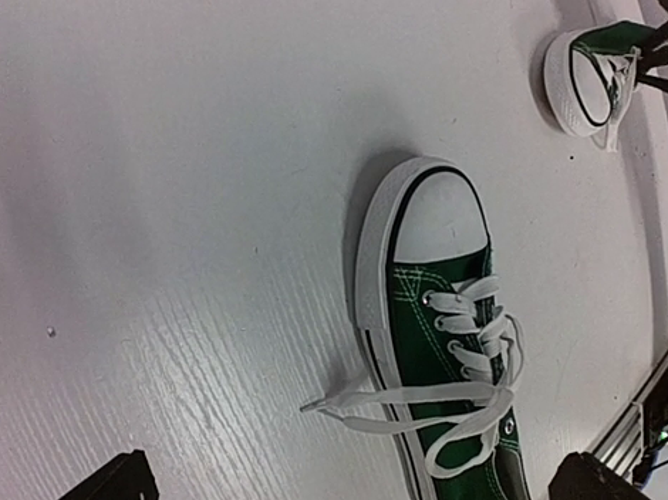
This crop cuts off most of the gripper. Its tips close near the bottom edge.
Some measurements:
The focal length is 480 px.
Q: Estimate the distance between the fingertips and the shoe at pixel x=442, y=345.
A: 18.0 centimetres
